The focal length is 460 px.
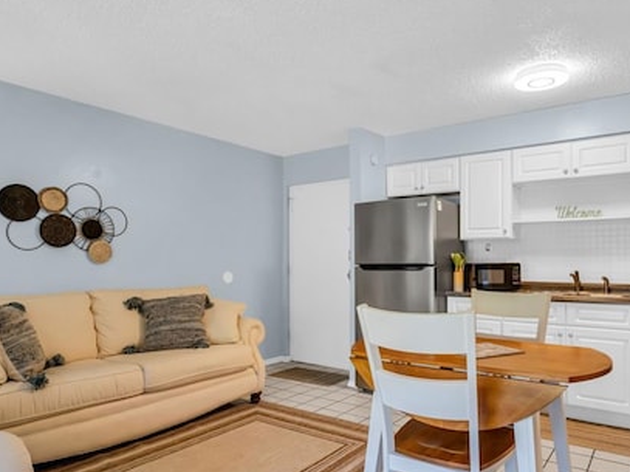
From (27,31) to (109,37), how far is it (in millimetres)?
420

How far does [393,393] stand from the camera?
163 centimetres

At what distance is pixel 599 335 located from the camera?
3.07 m

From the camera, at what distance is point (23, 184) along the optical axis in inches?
135

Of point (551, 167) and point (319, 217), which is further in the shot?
point (319, 217)

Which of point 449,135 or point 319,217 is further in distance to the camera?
point 319,217

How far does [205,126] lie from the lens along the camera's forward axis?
4.38 metres

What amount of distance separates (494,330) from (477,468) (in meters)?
2.20

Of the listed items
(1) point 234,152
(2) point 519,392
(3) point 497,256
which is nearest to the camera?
(2) point 519,392

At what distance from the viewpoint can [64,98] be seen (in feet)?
12.1

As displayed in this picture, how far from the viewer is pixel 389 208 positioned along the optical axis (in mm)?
4012

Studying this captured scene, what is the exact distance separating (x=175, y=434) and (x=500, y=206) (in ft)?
10.1

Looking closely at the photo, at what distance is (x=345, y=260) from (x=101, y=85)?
271cm

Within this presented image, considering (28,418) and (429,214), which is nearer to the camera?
(28,418)

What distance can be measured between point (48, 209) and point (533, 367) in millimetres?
3433

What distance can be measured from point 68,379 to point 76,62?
1947mm

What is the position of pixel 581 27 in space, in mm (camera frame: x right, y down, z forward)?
(1416, -1105, 2399)

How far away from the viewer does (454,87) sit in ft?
10.7

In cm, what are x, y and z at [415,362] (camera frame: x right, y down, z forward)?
(39, 49, 174)

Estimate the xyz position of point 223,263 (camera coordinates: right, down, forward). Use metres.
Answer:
(-0.93, 0.29, 4.78)

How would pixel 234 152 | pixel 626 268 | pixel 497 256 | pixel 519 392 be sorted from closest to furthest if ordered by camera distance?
pixel 519 392 → pixel 626 268 → pixel 497 256 → pixel 234 152

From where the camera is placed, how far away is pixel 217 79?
128 inches

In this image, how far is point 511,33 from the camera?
8.17 feet
